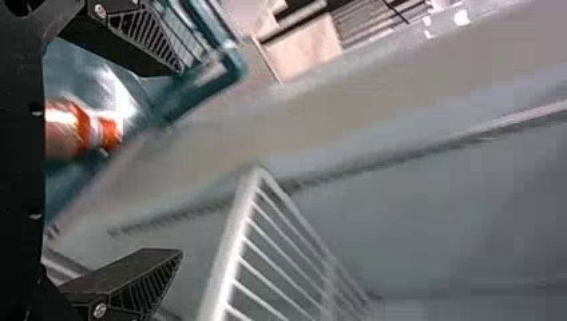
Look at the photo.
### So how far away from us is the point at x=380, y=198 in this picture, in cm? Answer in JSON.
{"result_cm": 29.2}

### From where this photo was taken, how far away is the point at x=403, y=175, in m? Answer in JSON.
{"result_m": 0.267}

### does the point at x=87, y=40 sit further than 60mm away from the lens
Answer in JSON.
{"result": true}

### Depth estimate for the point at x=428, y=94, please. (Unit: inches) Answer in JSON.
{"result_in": 8.3}

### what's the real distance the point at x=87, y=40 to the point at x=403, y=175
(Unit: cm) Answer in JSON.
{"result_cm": 24.9}

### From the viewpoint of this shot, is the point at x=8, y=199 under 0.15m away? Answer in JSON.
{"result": true}

